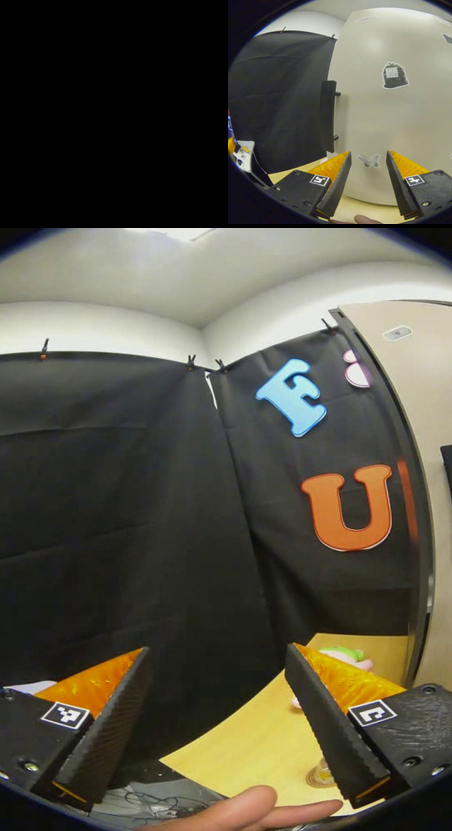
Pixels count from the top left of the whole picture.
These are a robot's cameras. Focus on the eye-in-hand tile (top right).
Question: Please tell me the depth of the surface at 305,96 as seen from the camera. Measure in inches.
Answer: 31.9

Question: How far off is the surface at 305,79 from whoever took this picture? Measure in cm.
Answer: 80.2

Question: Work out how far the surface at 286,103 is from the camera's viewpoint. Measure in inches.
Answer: 32.0

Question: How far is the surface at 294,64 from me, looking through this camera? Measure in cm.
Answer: 79.9

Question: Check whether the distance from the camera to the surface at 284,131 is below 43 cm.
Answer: No

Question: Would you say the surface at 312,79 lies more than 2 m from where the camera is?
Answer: No

